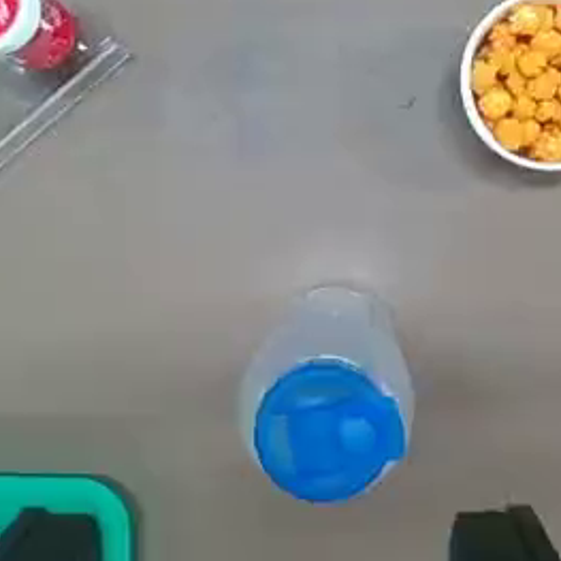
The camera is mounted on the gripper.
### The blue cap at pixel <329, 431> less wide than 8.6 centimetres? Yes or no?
Yes.

